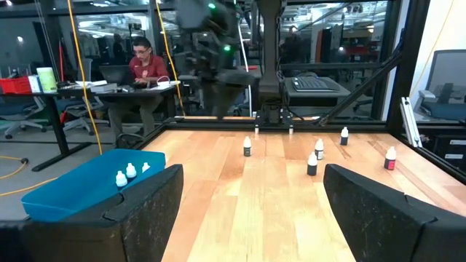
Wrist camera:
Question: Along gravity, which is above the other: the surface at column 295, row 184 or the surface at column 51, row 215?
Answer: the surface at column 51, row 215

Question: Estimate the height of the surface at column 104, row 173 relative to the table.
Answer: 22 mm

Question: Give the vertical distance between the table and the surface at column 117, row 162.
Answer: 46 mm

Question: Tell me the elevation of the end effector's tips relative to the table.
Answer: 197 mm

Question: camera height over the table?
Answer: 253 mm

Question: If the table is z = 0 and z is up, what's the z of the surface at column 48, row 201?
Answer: 38 mm

